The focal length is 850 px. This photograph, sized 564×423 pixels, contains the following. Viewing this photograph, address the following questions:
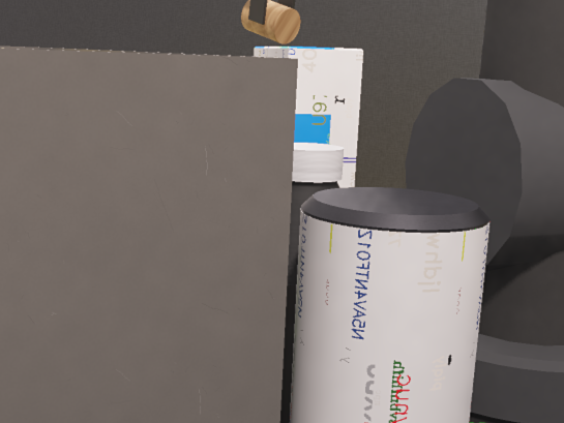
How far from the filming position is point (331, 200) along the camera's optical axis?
29.9 cm

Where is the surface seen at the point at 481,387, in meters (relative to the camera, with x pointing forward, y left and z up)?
(0.413, -0.096, -0.085)

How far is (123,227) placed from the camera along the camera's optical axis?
23.5 centimetres

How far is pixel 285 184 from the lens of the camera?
258 millimetres

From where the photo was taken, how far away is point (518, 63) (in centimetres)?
41.1

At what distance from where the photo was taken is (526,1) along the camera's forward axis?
40.6cm

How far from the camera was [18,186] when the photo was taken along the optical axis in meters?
0.219

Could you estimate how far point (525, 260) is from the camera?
1.359 ft

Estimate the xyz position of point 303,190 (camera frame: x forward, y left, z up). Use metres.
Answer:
(0.352, -0.009, 0.008)

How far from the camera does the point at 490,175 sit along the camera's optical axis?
0.404m

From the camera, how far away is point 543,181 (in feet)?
1.274

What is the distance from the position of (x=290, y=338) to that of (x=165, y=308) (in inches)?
4.45

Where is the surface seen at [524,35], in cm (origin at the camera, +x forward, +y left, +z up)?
(40.8, -11.3, 8.2)
